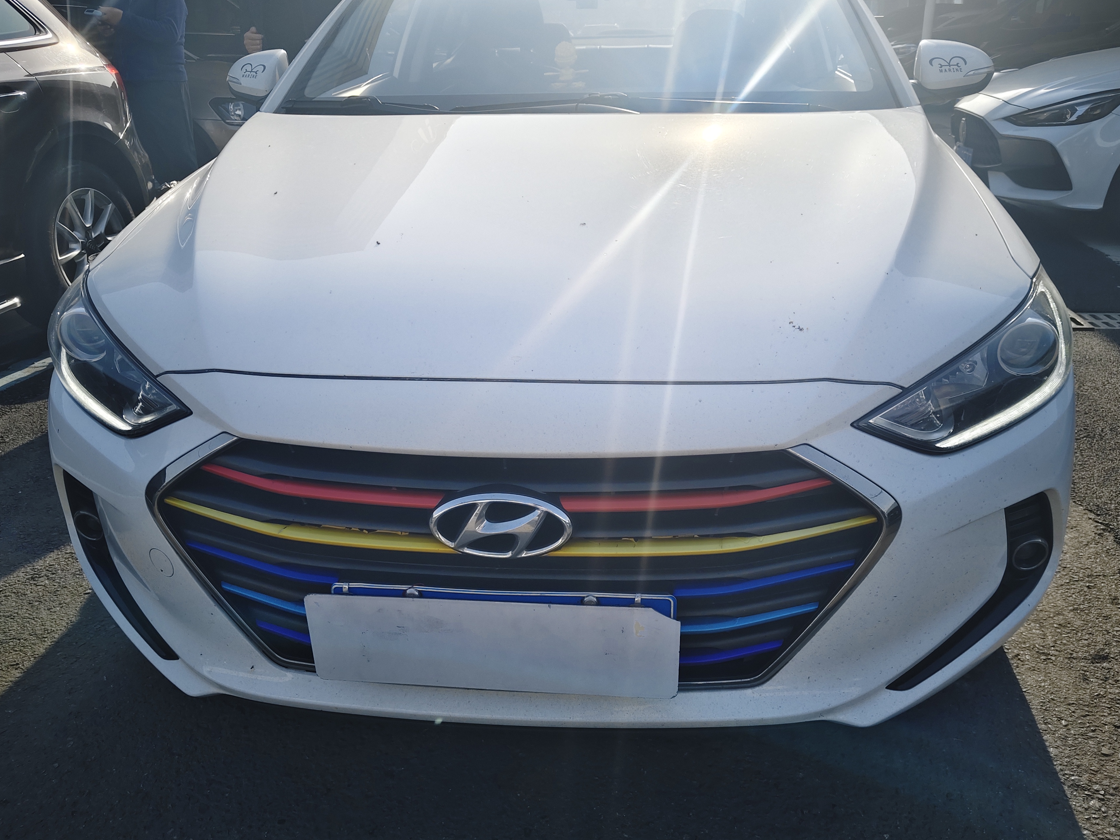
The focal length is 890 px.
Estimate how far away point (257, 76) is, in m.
2.44
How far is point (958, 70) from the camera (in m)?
2.28
